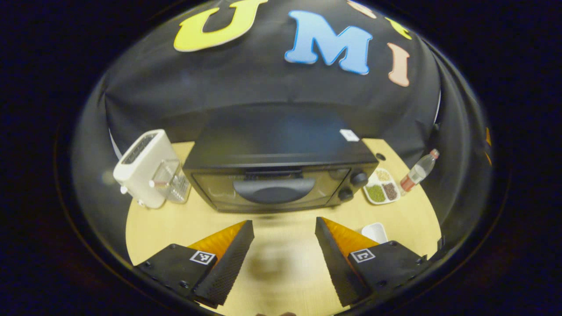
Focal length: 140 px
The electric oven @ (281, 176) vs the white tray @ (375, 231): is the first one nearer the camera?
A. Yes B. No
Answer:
A
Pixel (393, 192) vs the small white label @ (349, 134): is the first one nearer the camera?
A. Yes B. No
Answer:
B
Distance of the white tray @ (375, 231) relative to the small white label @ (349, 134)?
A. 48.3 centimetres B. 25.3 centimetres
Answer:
B
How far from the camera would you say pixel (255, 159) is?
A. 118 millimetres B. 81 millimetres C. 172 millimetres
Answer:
C
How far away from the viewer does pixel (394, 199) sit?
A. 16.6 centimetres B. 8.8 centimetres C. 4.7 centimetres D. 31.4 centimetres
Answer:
D
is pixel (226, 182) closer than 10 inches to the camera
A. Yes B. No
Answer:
A
